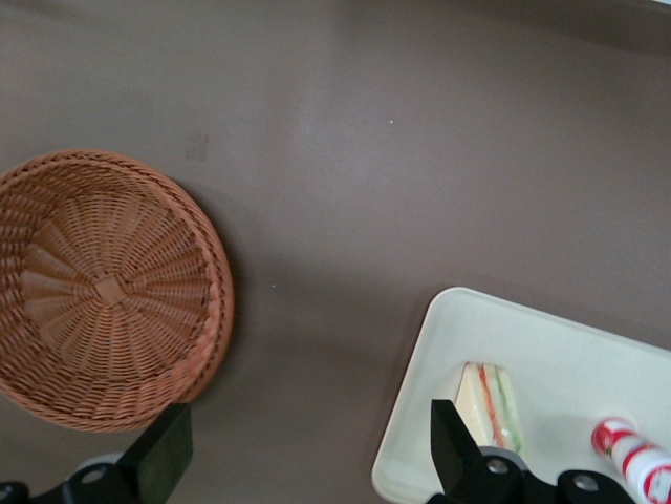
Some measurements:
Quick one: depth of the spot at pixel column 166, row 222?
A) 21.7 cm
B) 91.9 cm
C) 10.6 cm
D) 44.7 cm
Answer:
D) 44.7 cm
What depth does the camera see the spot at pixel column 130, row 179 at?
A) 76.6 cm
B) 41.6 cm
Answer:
B) 41.6 cm
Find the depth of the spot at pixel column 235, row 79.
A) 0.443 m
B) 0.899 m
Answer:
A) 0.443 m
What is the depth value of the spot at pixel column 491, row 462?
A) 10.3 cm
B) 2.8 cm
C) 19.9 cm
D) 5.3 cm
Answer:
A) 10.3 cm
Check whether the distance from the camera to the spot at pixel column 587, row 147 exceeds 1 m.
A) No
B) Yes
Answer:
A) No
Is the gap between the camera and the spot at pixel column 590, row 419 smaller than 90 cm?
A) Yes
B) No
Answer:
A) Yes
